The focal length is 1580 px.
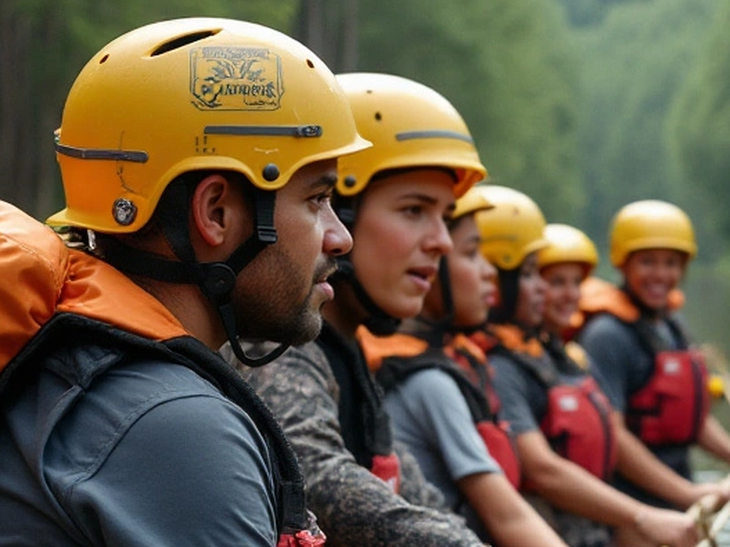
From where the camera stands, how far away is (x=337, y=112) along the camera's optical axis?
2718 mm

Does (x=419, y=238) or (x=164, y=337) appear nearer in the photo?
(x=164, y=337)

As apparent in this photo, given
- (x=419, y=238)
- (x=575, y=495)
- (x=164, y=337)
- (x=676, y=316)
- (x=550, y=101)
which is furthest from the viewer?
(x=550, y=101)

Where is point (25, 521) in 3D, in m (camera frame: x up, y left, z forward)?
(-0.35, 0.48, 2.28)

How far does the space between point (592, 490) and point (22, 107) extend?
2647cm

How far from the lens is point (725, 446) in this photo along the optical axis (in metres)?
7.89

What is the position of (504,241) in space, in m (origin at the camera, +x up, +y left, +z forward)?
(0.12, -0.51, 5.79)

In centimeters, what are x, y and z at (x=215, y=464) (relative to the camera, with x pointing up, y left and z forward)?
(-26, 20, 219)

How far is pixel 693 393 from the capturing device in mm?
6888

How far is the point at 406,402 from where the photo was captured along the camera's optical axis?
4.40 meters

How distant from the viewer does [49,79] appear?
3126 cm

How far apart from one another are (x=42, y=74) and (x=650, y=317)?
2519 centimetres

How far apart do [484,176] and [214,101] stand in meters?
1.76

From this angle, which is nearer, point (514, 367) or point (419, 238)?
point (419, 238)

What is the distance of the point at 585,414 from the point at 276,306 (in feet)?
10.4

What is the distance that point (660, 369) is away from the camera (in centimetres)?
692

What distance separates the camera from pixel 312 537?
8.38 ft

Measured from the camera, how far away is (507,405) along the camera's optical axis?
17.3ft

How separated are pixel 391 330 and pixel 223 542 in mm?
1850

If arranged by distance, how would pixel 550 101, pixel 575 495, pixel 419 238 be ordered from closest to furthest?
pixel 419 238
pixel 575 495
pixel 550 101

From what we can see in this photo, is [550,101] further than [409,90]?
Yes

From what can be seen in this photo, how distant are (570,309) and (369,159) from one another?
2.87 meters

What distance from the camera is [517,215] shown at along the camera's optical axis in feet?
19.2
